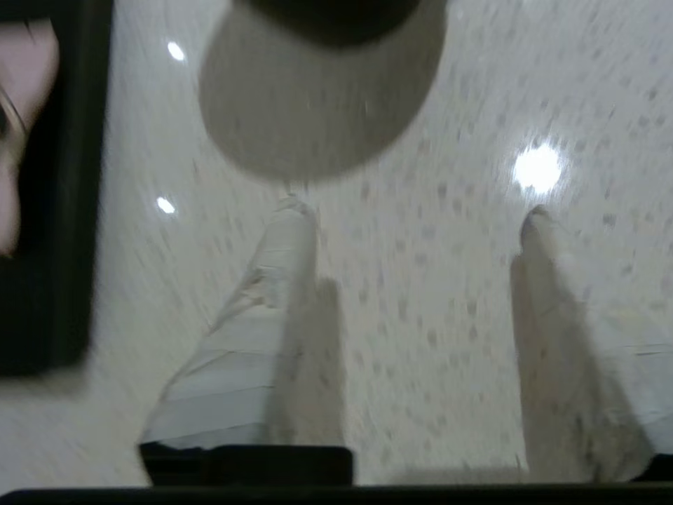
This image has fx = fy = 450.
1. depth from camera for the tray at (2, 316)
18.7 centimeters
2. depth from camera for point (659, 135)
12.5 centimeters
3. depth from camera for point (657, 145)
12.5 centimeters
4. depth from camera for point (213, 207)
17.6 centimeters
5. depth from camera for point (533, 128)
13.7 centimeters
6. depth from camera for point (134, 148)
18.9 centimeters
